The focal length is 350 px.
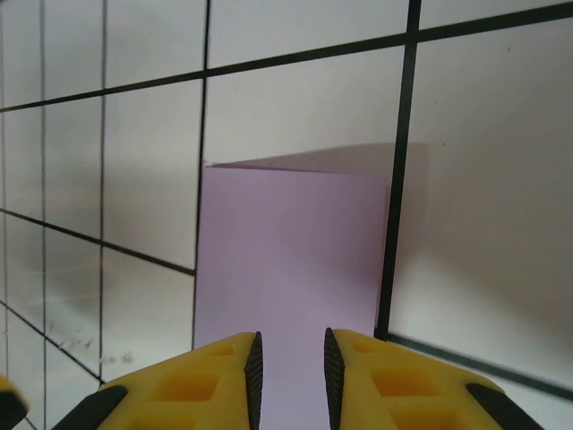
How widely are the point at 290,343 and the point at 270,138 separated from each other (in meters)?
0.086

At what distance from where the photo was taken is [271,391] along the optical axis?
156 mm

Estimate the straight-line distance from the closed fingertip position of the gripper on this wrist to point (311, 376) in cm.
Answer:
5.8

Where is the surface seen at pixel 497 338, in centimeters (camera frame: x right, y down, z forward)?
(6.2, 3.5, 10.3)

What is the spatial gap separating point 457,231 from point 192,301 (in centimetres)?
13.4

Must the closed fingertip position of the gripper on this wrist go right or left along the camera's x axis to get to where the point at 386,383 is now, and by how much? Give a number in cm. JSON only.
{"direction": "right", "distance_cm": 1.8}

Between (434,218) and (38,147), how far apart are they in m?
0.322

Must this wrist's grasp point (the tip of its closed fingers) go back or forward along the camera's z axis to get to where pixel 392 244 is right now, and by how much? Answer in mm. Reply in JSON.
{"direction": "forward", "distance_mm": 27}

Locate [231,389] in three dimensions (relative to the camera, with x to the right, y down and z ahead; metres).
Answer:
(-0.010, 0.031, 0.063)

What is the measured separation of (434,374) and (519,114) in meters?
0.075

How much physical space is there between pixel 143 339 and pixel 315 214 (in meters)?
0.146

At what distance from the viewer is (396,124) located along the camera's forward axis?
117 millimetres

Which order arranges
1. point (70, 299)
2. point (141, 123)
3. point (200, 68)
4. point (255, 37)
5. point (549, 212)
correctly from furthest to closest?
1. point (70, 299)
2. point (141, 123)
3. point (200, 68)
4. point (255, 37)
5. point (549, 212)

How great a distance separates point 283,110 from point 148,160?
0.098 m

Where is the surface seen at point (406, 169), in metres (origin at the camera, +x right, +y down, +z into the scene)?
(0.040, -0.016, 0.116)

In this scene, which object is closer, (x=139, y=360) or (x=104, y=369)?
(x=139, y=360)

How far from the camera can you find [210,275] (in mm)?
175

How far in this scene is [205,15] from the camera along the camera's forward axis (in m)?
0.169

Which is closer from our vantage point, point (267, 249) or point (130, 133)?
point (267, 249)

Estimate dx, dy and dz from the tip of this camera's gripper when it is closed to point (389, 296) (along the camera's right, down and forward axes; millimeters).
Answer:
(33, -8, 29)

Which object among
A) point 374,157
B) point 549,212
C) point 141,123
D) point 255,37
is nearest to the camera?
point 549,212

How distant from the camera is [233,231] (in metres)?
0.165

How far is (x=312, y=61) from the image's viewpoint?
135mm

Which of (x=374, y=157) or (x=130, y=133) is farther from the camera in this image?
(x=130, y=133)

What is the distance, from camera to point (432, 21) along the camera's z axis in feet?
0.356

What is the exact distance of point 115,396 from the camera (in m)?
0.061

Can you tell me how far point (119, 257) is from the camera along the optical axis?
22.7 centimetres
